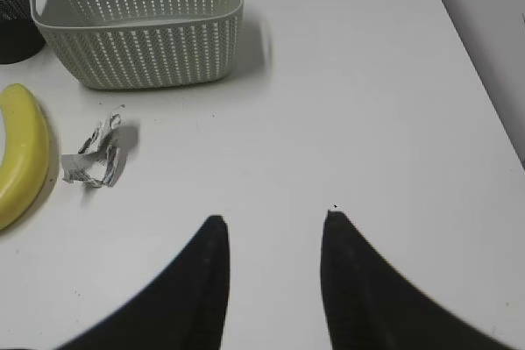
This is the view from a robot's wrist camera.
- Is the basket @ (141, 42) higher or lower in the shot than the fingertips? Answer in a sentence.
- The basket @ (141, 42) is higher in the shot.
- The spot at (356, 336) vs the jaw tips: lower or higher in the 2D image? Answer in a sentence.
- In the 2D image, the spot at (356, 336) appears lower than the jaw tips.
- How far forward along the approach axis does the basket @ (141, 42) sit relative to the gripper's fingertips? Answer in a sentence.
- Along the tool axis, the basket @ (141, 42) sits beyond the tool tip by 32.4cm.
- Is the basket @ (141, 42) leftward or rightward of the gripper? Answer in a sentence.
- The side of the gripper that the basket @ (141, 42) is on is the left.
